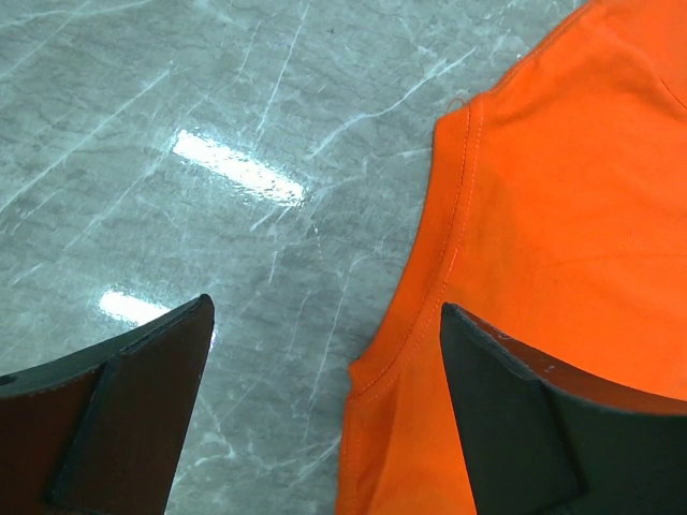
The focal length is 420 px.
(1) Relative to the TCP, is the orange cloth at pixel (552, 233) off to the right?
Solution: yes
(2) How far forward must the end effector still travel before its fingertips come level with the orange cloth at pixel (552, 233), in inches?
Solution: It's 4.6 inches.
